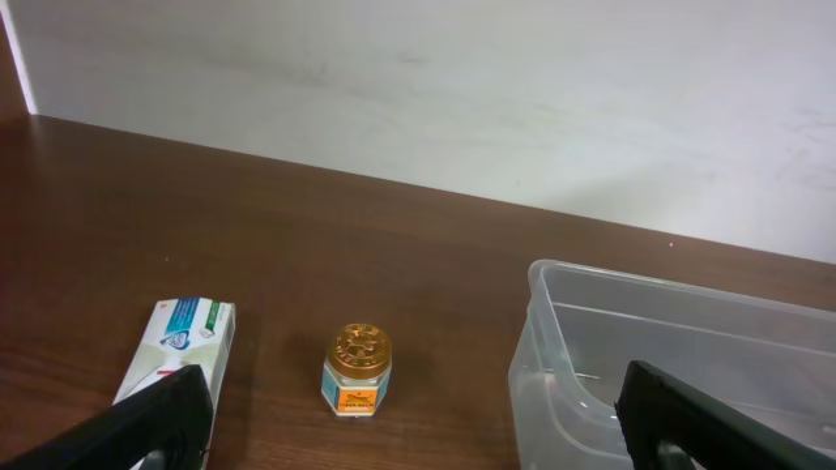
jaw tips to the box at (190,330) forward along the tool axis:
147 millimetres.
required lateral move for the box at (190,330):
Left.
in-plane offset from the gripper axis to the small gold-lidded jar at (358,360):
Left 36 millimetres, then down 107 millimetres.
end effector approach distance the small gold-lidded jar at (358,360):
125 millimetres.
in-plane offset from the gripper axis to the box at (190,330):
Left 149 millimetres, then down 103 millimetres.
